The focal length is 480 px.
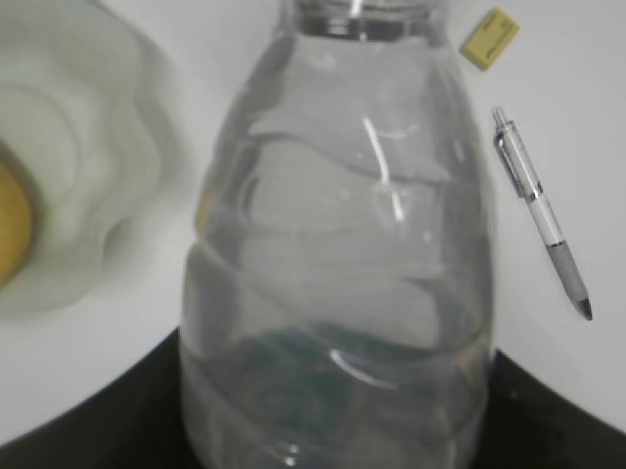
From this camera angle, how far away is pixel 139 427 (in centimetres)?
7.1

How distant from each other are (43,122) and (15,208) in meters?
0.060

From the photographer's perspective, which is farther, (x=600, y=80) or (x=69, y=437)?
(x=600, y=80)

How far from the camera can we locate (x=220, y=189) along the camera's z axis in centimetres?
31.0

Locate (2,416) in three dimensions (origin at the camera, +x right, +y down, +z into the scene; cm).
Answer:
(-19.8, 12.8, 30.8)

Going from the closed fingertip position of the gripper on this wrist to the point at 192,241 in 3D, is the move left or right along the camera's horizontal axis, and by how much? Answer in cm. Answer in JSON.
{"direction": "left", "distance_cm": 8.1}

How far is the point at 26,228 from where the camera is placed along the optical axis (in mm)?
289

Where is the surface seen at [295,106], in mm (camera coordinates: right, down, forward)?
(-11, -73, 319)

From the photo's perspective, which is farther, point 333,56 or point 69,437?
point 333,56

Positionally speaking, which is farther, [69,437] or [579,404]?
[579,404]

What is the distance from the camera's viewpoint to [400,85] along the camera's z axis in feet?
1.062

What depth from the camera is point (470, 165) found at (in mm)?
321

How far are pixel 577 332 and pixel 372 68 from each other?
0.223 m

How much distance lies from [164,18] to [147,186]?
0.356ft

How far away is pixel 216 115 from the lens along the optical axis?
313 mm

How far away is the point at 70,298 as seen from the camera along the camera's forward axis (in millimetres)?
282

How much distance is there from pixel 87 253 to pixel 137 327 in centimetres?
5.7

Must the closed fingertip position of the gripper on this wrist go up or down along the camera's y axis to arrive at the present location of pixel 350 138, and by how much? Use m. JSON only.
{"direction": "up", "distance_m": 0.084}

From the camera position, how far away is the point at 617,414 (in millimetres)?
323

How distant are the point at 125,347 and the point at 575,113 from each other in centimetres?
33.1

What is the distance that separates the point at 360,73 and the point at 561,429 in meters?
0.283

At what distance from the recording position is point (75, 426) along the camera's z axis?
71mm

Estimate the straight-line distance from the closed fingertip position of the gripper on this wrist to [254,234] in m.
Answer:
0.189

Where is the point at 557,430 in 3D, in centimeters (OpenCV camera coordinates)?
(3.5, 3.1, 7.0)

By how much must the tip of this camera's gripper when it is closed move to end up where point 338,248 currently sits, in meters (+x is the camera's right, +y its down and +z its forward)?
(0.014, -0.011, 0.189)
